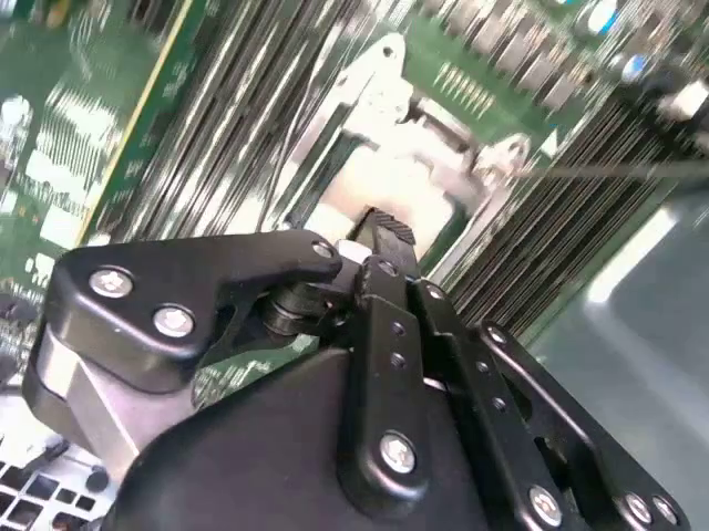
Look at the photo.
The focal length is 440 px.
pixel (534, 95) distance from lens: 15.1 centimeters.
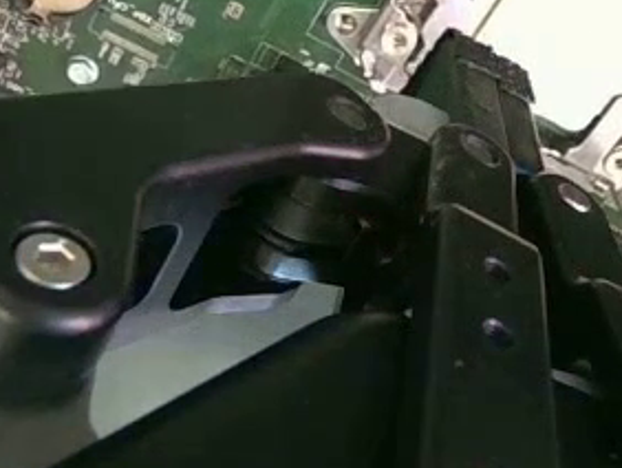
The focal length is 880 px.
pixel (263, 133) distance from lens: 10.3 centimeters.
